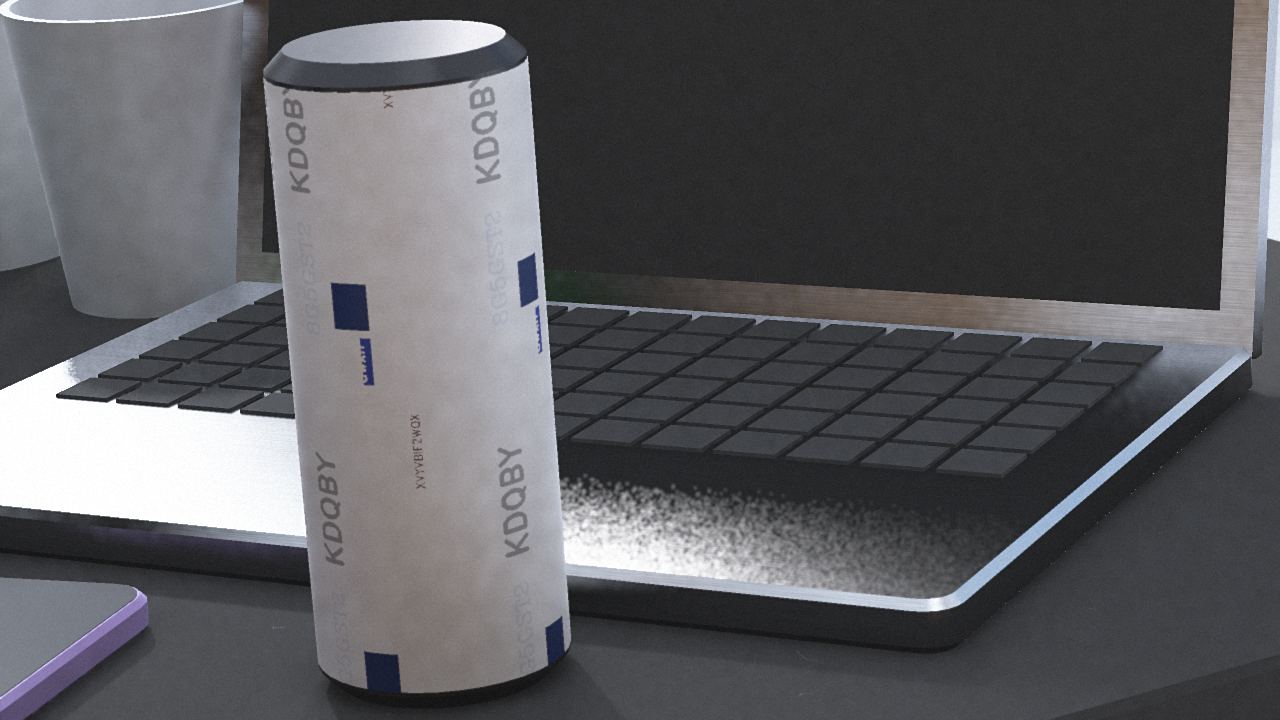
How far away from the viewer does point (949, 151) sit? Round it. The distance between the lens and point (949, 151) is 95 centimetres.
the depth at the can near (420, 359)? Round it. Relative to the camera, the can near (420, 359) sits at a depth of 72 centimetres.
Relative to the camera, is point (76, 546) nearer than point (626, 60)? Yes.
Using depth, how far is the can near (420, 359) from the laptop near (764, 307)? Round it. The distance from the can near (420, 359) to the laptop near (764, 307) is 27 centimetres.
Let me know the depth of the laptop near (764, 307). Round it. From the viewpoint of this photo, the laptop near (764, 307) is 98 centimetres away.
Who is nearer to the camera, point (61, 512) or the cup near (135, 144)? Measured from the camera, the closer of point (61, 512) and the cup near (135, 144) is point (61, 512).
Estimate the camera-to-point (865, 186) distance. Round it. The estimated depth of point (865, 186) from the camera is 97 centimetres.
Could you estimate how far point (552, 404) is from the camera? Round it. Point (552, 404) is at a depth of 75 centimetres.
